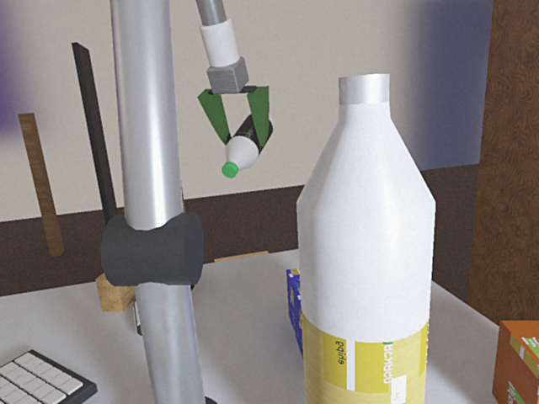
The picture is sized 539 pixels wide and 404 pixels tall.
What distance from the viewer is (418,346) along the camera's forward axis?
0.811 feet

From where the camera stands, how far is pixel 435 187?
457.6 centimetres

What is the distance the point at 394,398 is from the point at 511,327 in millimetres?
178

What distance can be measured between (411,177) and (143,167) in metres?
0.175

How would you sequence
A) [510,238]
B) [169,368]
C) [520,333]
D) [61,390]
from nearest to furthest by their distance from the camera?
[169,368] → [520,333] → [61,390] → [510,238]

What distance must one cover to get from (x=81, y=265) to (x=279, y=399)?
2995mm

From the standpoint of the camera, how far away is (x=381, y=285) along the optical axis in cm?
22.4

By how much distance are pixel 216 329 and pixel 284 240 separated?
272.5 centimetres

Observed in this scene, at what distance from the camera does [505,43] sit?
29.29 inches

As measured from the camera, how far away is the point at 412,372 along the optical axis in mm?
248

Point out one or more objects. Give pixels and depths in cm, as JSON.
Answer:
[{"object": "block", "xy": [114, 295], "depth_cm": 57.8}]

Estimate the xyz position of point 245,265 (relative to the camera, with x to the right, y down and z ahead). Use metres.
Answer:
(-0.045, 0.118, 0.716)

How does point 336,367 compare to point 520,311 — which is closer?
point 336,367

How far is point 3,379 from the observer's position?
1.409 feet

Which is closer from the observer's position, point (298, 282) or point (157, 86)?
point (157, 86)

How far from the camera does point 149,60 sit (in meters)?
0.264

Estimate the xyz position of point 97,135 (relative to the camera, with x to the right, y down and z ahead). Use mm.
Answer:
(-1059, -406, 2374)

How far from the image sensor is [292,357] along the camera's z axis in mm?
461
